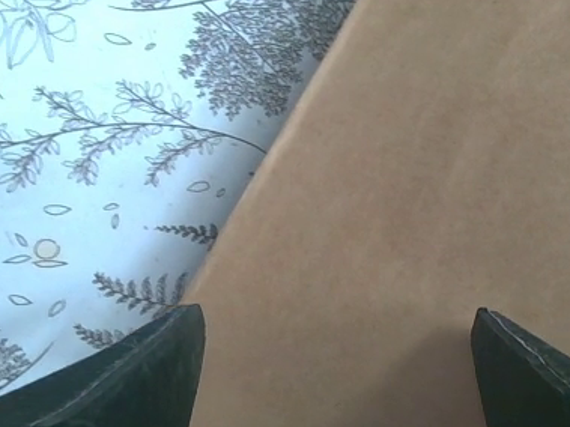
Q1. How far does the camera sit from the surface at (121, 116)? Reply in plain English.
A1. The surface at (121, 116) lies at roughly 21.8 centimeters from the camera.

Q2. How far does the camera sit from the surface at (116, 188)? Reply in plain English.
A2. The surface at (116, 188) lies at roughly 22.0 centimeters from the camera.

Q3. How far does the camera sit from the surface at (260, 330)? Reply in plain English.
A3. The surface at (260, 330) lies at roughly 15.4 centimeters from the camera.

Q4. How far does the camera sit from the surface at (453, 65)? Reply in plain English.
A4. The surface at (453, 65) lies at roughly 15.9 centimeters from the camera.

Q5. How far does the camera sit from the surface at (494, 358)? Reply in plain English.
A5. The surface at (494, 358) lies at roughly 12.6 centimeters from the camera.

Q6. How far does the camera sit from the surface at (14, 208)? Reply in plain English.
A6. The surface at (14, 208) lies at roughly 20.5 centimeters from the camera.

